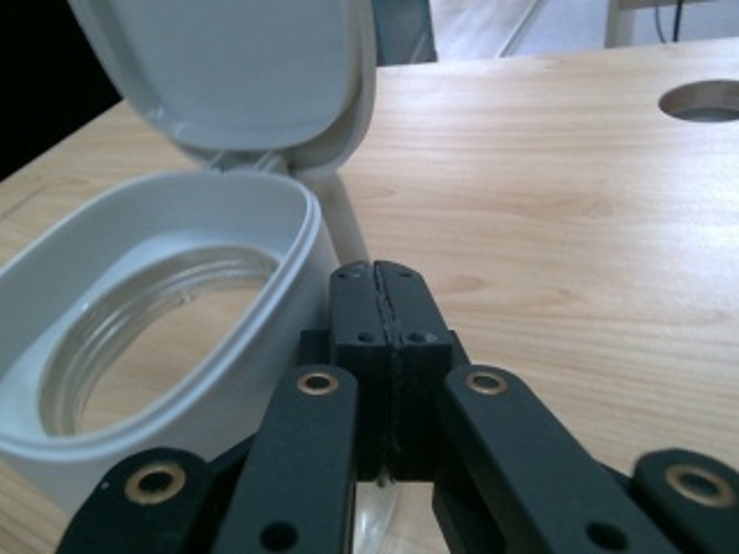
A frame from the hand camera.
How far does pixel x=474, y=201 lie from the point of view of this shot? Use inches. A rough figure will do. approximately 10 in
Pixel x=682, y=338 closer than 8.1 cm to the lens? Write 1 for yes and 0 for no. 0
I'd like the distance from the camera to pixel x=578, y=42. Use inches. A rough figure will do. approximately 74 in
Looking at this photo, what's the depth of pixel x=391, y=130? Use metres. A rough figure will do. approximately 0.35 m
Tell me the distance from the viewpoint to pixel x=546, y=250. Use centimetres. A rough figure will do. approximately 23 cm
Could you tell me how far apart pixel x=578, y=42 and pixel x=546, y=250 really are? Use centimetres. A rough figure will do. approximately 197 cm
